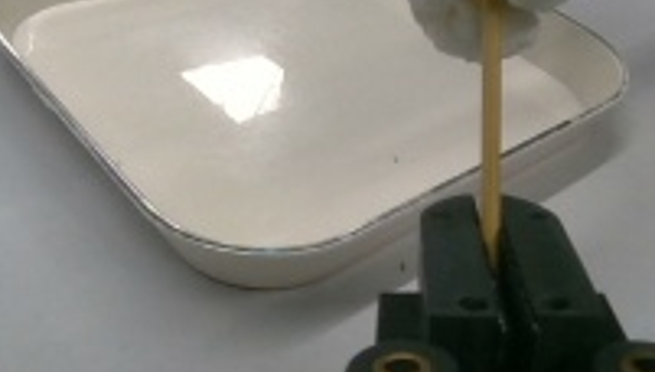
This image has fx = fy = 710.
Please report the distance between the lens and point (405, 223). Answer: 15.9 cm
Point (115, 1) or point (604, 203), which one's closer? Answer: point (604, 203)
Could you work out the distance between point (115, 1) and point (604, 203)? Answer: 16.5 cm
